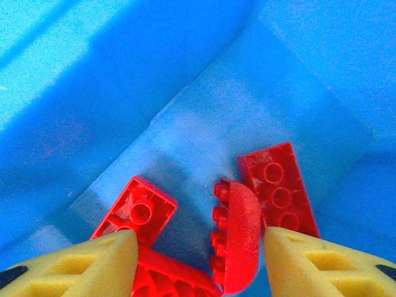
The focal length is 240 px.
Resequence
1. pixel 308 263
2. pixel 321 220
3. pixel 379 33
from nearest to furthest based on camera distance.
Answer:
pixel 308 263 → pixel 379 33 → pixel 321 220

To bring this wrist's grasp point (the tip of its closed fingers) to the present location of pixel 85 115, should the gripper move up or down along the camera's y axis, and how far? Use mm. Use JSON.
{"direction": "up", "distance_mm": 47}

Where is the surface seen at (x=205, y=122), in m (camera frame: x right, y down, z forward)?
(0.005, -0.018, 0.166)

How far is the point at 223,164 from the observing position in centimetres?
16.6

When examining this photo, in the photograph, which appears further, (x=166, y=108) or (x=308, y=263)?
(x=166, y=108)

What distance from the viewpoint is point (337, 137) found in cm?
17.5

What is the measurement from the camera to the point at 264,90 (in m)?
0.171

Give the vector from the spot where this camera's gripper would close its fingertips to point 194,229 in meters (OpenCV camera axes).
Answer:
(-0.004, 0.019, 0.069)

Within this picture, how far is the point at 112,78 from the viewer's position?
0.078 meters

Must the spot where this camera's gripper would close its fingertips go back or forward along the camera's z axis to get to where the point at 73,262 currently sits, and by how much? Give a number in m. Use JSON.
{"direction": "back", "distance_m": 0.022}

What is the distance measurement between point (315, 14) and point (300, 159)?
0.092m

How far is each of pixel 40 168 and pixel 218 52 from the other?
125 mm

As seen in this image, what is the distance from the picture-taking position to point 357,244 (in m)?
0.122

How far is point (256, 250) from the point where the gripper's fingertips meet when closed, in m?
0.053

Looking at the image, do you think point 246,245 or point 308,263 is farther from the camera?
point 246,245

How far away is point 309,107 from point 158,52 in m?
0.126

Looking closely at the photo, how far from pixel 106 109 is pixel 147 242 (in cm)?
8.0

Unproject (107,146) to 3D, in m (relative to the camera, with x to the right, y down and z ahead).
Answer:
(-0.048, -0.001, 0.125)

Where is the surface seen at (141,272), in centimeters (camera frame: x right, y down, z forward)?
(-2.9, 6.3, 12.1)

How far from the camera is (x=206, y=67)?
16.6 cm

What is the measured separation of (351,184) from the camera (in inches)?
6.26

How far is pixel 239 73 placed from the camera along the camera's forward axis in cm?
17.0

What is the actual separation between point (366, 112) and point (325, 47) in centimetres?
5.7

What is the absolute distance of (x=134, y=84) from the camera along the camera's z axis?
95 millimetres

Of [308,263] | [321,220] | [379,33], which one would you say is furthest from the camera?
[321,220]

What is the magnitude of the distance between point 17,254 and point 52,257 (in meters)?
0.090
